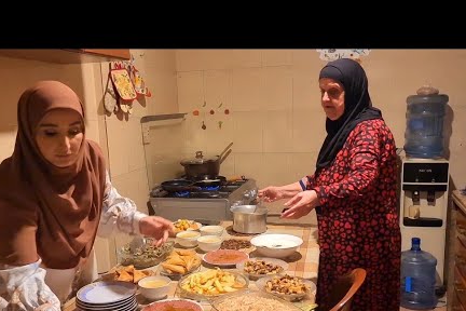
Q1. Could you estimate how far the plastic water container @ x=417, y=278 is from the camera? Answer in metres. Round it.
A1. roughly 4.0 metres

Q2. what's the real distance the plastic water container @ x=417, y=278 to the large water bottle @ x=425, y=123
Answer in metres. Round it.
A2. roughly 1.0 metres

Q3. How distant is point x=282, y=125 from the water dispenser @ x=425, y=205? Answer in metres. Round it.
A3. roughly 1.1 metres

